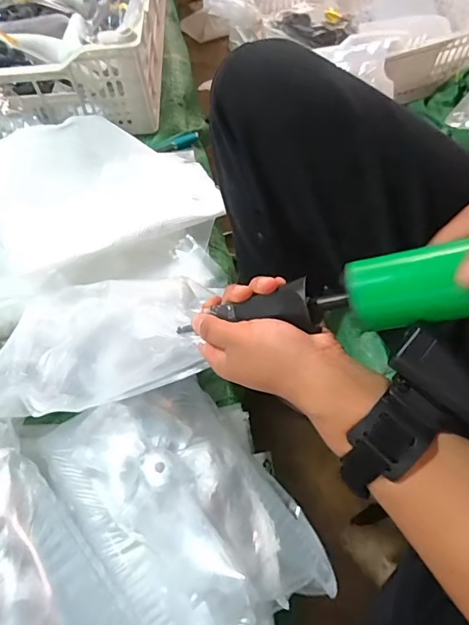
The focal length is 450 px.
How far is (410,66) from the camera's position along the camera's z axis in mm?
868

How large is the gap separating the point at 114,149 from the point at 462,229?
18.74 inches

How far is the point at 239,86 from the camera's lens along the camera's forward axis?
0.383 m

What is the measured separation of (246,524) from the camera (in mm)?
400

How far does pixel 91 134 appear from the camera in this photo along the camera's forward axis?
59.4cm

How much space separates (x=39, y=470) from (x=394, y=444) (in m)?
0.338

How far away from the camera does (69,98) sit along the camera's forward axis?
2.112 feet

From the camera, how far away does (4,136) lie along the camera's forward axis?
592 millimetres

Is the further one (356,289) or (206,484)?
(206,484)

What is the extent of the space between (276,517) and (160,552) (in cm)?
10.4

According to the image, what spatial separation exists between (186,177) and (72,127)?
0.564ft

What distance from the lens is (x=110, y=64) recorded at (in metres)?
0.604

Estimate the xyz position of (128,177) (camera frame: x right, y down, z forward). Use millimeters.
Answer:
(-147, -187, 593)

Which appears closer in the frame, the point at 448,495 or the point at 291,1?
the point at 448,495

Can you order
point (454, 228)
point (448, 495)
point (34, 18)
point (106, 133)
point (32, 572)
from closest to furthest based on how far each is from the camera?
1. point (448, 495)
2. point (454, 228)
3. point (32, 572)
4. point (106, 133)
5. point (34, 18)

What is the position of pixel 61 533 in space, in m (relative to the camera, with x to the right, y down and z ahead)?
(-0.156, 0.197, 0.407)

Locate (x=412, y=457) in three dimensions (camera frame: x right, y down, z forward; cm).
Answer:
(10.2, 8.3, 27.4)

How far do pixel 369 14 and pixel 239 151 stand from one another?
832 mm

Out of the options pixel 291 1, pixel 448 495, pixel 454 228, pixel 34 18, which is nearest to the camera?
pixel 448 495

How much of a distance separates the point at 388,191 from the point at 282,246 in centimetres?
10.8

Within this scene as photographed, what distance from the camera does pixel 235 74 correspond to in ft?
1.251

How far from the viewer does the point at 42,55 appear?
0.635 metres

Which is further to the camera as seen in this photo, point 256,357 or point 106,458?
point 106,458
